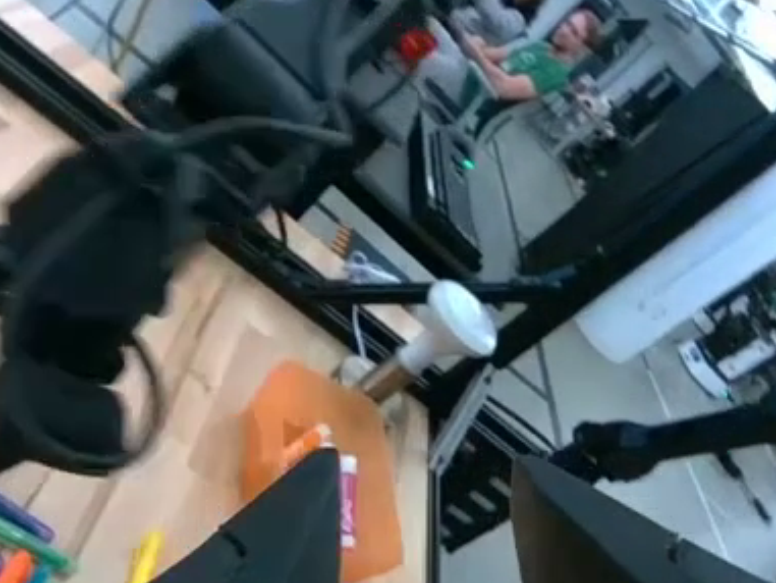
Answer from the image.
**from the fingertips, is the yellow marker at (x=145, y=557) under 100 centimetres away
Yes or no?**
Yes.

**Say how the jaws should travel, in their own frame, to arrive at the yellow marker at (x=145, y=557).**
Left: 17.4 centimetres, down: 23.1 centimetres, forward: 29.6 centimetres.

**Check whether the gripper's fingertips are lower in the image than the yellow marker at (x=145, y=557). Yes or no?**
No.

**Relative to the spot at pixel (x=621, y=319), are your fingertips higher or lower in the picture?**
Lower.

